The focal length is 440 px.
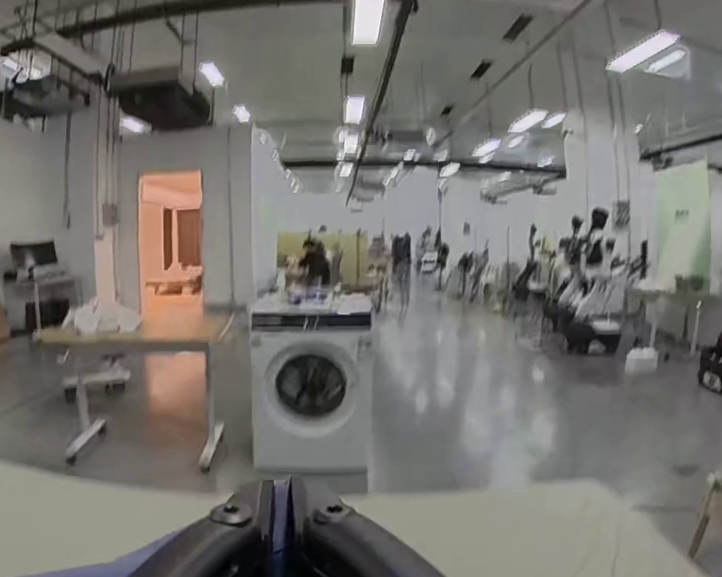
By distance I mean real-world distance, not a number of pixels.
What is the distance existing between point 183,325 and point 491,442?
1952 mm

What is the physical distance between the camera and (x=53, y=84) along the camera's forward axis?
4.603m

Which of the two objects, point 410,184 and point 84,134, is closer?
point 84,134

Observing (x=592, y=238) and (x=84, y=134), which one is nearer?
(x=592, y=238)

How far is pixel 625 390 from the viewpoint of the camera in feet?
10.966

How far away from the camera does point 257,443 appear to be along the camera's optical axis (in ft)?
6.968

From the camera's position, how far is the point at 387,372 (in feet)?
13.447

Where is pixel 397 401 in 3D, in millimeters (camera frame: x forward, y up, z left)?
(3301, -859, -294)

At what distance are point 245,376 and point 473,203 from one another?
20.135 feet

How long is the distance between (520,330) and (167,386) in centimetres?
459.0

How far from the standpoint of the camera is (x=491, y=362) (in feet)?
14.599

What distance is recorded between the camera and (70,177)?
5770 mm

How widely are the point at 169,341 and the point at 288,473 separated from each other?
3.029ft

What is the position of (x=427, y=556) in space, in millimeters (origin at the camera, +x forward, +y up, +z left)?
(759, -519, -147)

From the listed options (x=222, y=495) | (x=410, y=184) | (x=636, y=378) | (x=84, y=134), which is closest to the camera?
(x=222, y=495)

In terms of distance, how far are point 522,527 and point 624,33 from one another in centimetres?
852.2

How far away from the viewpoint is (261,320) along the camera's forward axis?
2.060m

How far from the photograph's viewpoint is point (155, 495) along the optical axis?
2.988ft

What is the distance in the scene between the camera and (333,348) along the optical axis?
2.094m

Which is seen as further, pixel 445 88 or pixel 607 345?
pixel 445 88

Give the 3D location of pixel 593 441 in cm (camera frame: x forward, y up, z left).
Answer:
(249.3, -94.8, -151.7)

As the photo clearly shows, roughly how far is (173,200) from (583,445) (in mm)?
6764

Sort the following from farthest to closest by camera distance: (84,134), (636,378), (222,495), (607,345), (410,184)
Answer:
(410,184)
(84,134)
(607,345)
(636,378)
(222,495)
